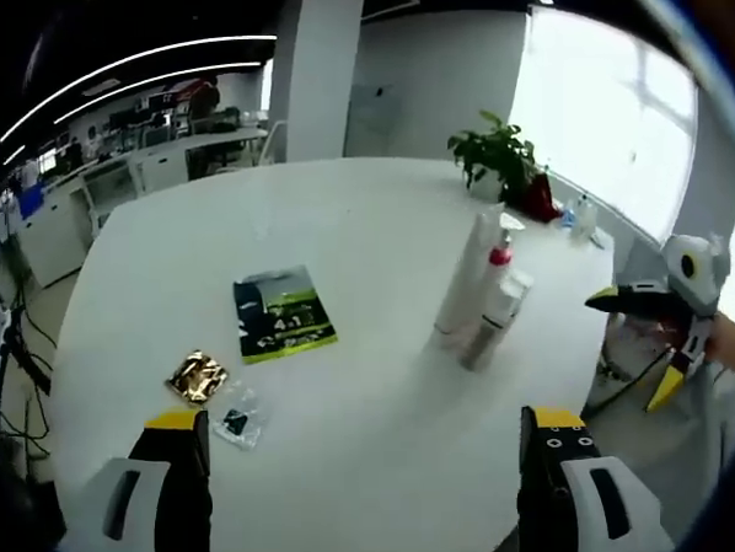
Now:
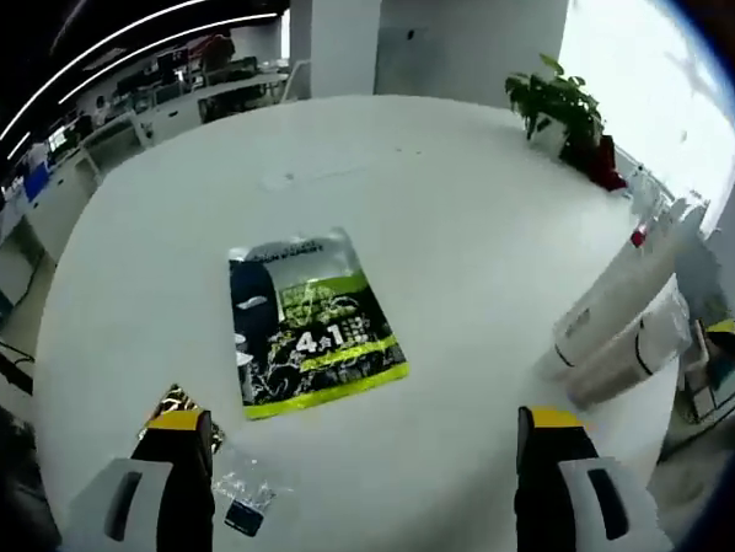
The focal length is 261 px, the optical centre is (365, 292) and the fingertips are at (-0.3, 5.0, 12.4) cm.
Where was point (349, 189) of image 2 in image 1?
[309, 240]
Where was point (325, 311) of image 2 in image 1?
[291, 309]
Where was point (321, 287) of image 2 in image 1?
[289, 297]
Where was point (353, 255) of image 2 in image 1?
[309, 280]
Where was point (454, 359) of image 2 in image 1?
[368, 334]
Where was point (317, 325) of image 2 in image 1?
[286, 316]
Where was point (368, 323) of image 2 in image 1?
[315, 316]
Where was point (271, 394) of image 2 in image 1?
[259, 350]
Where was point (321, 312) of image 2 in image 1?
[289, 310]
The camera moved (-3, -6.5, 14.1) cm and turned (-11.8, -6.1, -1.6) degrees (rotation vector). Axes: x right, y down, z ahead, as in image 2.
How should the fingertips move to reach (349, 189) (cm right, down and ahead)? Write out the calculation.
Match in image 1: (309, 240)
Lens distortion: too large to triangulate
Depth ≈ 31.5 cm
Right of the camera ≈ -2.0 cm
Down from the camera ≈ -13.1 cm
From the fingertips = (right, down, depth) − fingertips = (-2.0, -13.1, 31.5) − (-0.3, 5.0, 12.4) = (-1.7, -18.1, 19.1) cm
Between the fingers? no
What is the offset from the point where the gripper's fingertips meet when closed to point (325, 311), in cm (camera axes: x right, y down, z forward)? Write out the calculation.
Match in image 1: (291, 309)
Lens distortion: small
With the camera's turn undone = (291, 309) rotated by (11.8, 6.1, 1.6) degrees = (320, 254)
Disparity in y = 254 − 311 = -57 px
Pixels from centre = 254 − 292 = -38 px
Depth = (focal length × move down − pixels from centre × move ahead) ÷ disparity = (261 × (-6.5) − (-38) × 14.1) ÷ (-57) = (-1696.5 − (-535.8)) ÷ (-57) = -1160.7 ÷ (-57) = 20.4 cm
Right of the camera = (x − centre x) × depth ÷ focal length = (325 − 365) × 20.4 ÷ 261 = -3.1 cm
Down from the camera = (y − centre y) × depth ÷ focal length = (311 − 292) × 20.4 ÷ 261 = 1.5 cm
From the fingertips = (right, down, depth) − fingertips = (-3.1, 1.5, 20.4) − (-0.3, 5.0, 12.4) = (-2.8, -3.5, 8.0) cm
Between the fingers? no
